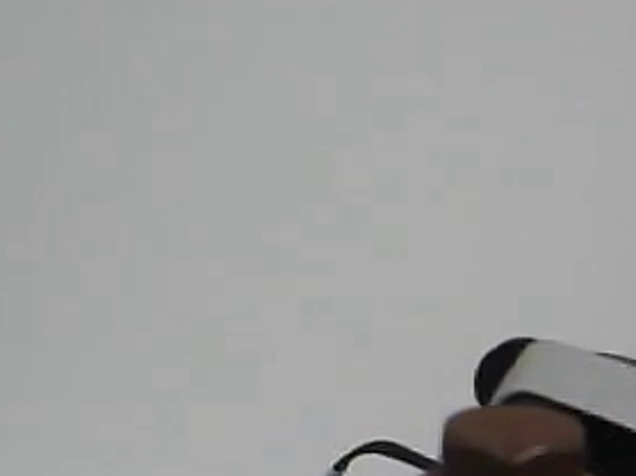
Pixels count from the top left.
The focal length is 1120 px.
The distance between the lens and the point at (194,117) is 72.3 cm.
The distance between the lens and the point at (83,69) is 73.8 cm.
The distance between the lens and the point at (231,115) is 71.6 cm.
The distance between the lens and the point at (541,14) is 64.9 cm.
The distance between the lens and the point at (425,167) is 68.2 cm.
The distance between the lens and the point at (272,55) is 70.3 cm.
